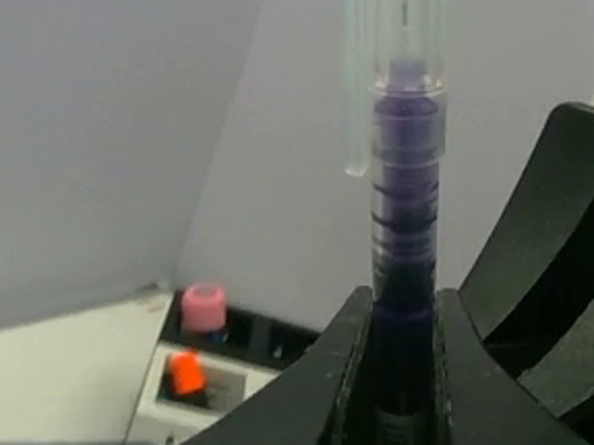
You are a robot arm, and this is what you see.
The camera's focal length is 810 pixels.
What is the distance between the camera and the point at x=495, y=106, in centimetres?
90.0 cm.
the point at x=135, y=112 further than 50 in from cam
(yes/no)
no
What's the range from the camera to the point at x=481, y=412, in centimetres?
Its depth is about 8.9 cm.
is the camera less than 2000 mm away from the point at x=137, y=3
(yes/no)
yes
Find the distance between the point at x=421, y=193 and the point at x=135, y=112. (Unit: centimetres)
My estimate is 93.3 cm.
